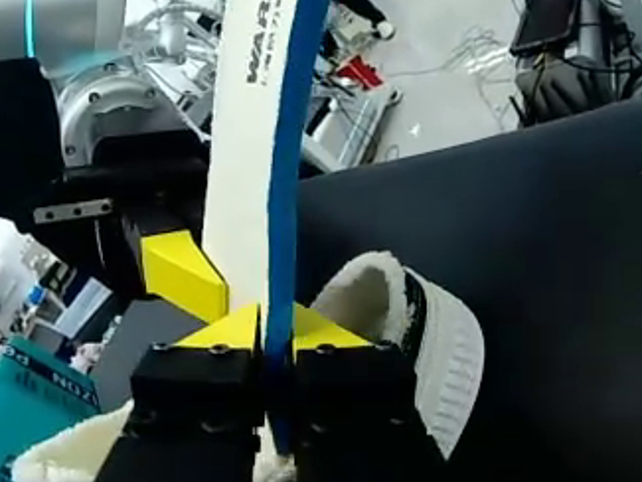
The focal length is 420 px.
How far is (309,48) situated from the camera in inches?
3.07

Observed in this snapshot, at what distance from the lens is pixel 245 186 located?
0.106 meters

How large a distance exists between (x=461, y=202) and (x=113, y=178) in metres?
0.184

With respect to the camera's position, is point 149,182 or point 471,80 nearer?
point 149,182

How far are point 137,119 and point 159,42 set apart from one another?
1244 mm

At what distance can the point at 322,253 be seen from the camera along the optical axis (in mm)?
306

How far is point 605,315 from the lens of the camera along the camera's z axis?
5.13 inches

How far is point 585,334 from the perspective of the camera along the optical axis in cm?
13.3

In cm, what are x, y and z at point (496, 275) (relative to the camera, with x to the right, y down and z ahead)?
(8.1, 1.9, 18.3)

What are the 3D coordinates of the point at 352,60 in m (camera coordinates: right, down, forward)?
(0.182, -0.946, 2.061)

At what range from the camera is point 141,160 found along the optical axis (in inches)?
8.00

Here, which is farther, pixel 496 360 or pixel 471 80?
pixel 471 80

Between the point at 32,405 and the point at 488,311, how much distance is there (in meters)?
0.446

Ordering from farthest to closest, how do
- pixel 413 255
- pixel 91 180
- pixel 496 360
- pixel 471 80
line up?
pixel 471 80 > pixel 413 255 > pixel 91 180 > pixel 496 360

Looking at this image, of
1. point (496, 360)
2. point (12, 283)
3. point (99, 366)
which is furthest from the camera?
point (12, 283)

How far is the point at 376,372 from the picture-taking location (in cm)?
8.4

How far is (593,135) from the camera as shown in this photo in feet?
0.556

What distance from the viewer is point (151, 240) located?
14.9cm

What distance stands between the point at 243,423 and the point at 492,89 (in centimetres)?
167.4

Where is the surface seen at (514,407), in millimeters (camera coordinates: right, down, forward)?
(75, 68, 141)

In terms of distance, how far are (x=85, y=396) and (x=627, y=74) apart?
1.273 meters

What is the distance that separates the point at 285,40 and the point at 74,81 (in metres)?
0.304

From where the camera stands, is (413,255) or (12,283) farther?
(12,283)
